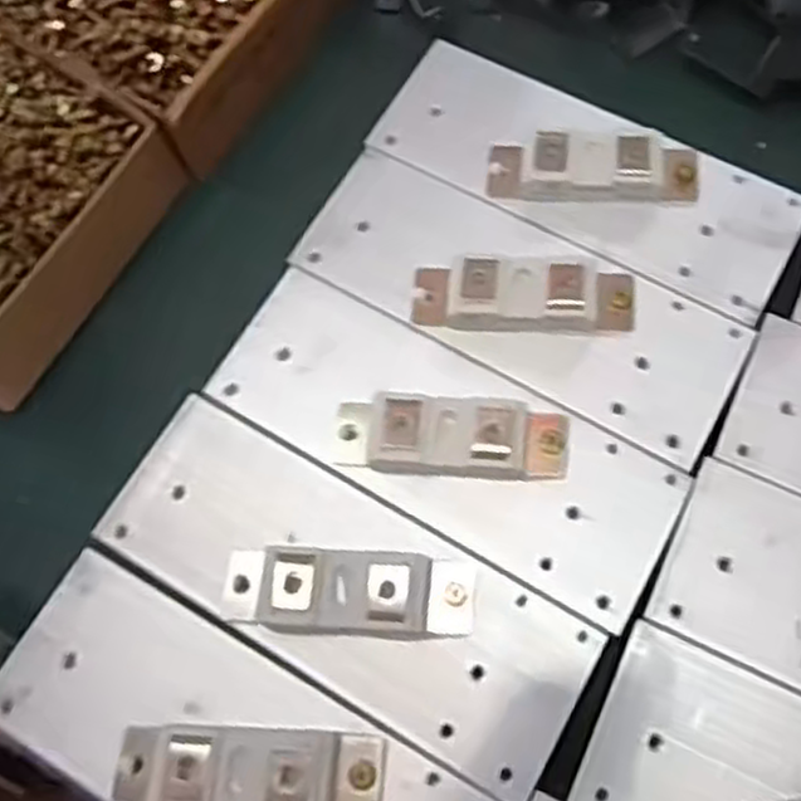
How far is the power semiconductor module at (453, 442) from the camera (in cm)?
35.8
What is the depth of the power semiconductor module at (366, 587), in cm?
33.8
